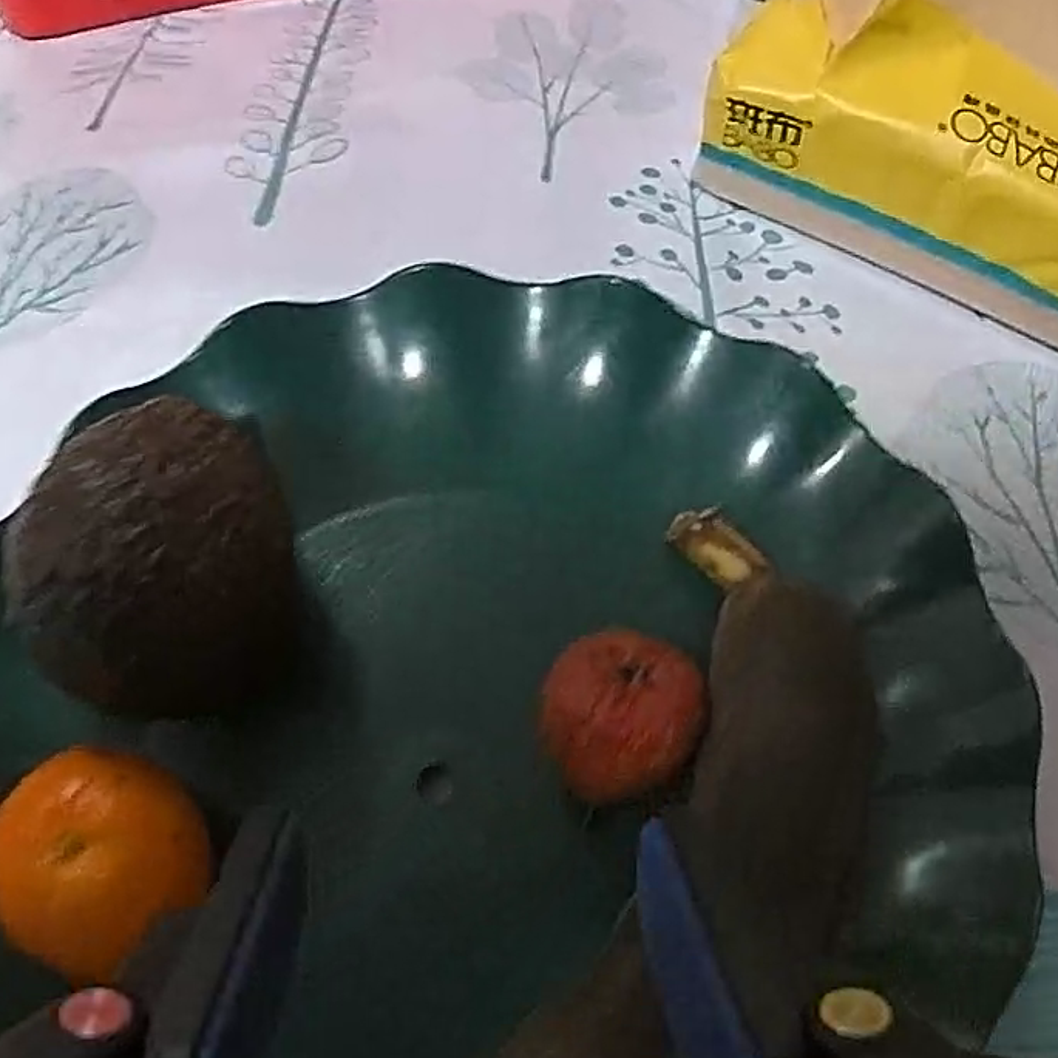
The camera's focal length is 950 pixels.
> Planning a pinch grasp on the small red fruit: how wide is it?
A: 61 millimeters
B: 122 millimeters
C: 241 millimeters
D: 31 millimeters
D
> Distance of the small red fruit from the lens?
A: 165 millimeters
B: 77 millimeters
A
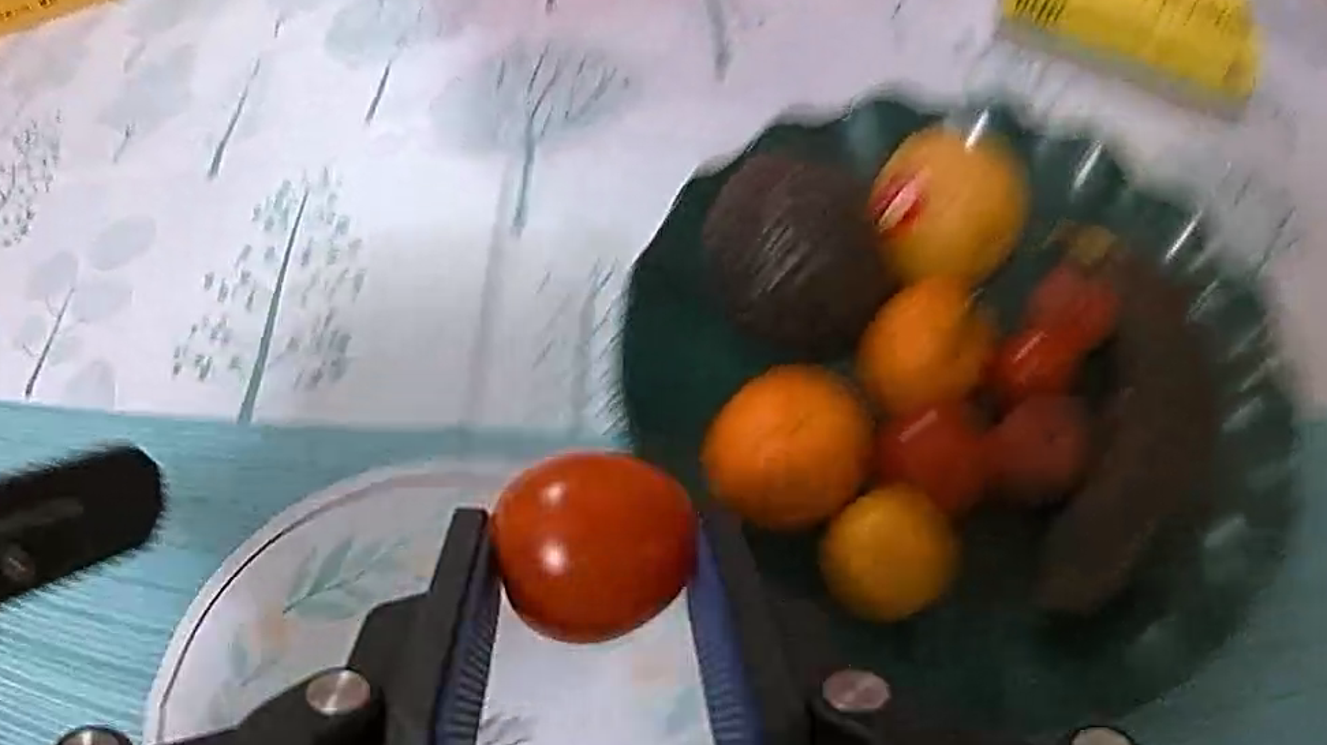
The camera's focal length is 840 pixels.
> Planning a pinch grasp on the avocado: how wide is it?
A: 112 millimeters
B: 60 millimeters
B
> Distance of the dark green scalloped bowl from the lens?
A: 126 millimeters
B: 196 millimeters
B
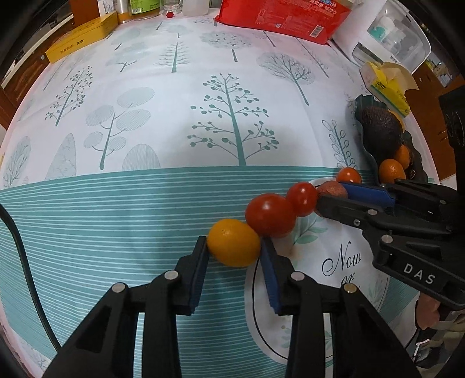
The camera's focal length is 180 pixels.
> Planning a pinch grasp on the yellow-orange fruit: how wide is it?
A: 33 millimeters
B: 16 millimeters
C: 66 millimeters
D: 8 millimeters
A
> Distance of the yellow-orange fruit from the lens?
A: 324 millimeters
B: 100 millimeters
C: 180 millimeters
B
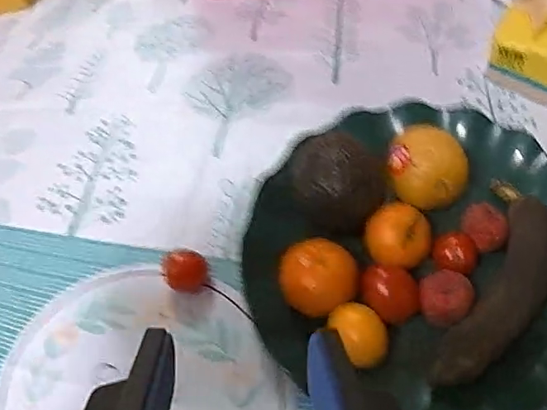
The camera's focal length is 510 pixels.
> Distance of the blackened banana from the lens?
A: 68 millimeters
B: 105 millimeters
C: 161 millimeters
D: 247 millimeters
D
